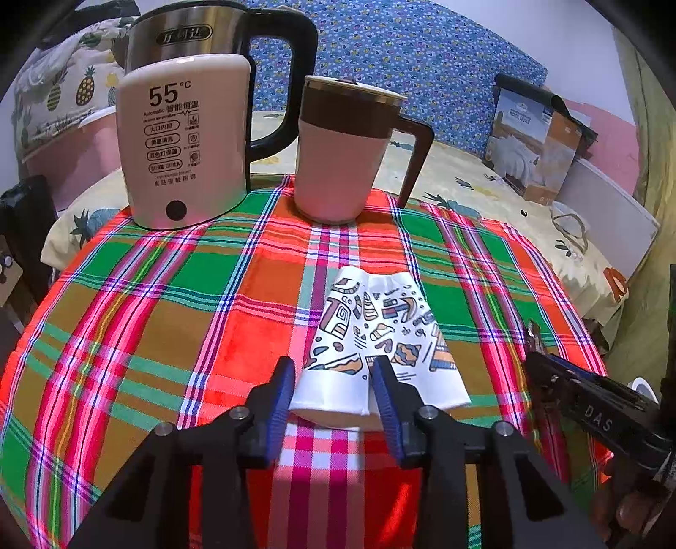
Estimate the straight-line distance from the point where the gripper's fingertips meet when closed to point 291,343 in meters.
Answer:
0.03

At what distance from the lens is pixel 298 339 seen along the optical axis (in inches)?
5.86

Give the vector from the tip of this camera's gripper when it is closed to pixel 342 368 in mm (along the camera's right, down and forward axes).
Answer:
(3, -3, -21)

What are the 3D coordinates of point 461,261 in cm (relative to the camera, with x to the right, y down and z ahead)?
(12.5, -3.4, 23.7)

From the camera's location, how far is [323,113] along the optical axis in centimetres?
16.6

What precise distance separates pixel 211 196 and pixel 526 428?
1.039 ft

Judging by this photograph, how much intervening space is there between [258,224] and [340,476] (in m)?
0.20

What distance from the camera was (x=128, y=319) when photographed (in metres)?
0.13

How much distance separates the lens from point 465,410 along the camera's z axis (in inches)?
5.13

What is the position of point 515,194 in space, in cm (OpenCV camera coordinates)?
(80.2, -44.9, 88.8)

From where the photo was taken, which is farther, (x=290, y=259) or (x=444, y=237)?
(x=444, y=237)

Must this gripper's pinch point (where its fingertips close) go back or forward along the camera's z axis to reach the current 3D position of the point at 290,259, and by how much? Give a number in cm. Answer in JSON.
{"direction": "forward", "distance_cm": 6.5}

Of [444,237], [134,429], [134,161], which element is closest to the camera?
[134,429]

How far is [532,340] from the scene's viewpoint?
0.578 feet

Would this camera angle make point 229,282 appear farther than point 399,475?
Yes

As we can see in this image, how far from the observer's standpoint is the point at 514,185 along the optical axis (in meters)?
0.97

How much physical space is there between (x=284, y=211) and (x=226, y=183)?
0.216 ft

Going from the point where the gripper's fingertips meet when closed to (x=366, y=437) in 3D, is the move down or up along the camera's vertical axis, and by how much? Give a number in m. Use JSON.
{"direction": "down", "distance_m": 0.036}

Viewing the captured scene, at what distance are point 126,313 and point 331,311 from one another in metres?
0.14

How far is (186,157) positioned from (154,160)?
0.03 metres

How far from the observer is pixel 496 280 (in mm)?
228

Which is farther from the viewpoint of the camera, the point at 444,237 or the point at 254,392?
the point at 444,237

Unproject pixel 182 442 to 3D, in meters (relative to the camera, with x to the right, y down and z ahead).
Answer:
(-0.048, 0.046, 0.061)

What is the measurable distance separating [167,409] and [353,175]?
0.22 m

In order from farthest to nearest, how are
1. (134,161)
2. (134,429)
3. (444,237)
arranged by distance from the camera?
1. (444,237)
2. (134,161)
3. (134,429)

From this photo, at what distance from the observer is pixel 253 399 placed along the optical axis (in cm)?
8.6

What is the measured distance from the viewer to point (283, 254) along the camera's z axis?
0.20 m
